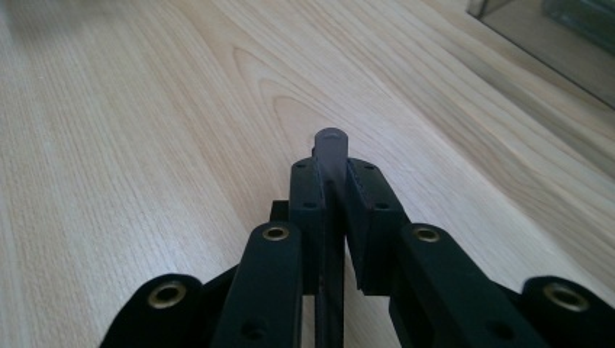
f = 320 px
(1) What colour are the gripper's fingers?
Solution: Black
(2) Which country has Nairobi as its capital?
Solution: Kenya
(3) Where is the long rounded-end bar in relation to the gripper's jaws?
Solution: The bar is between the two jaws of the gripper.
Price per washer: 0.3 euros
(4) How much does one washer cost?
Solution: 0.3 euros
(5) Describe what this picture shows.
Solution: A black robot gripper holds a dark, round-ended bar above a light wood-grain surface, with part of a clear container at the top right.
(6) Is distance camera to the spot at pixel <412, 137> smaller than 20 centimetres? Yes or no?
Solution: Yes
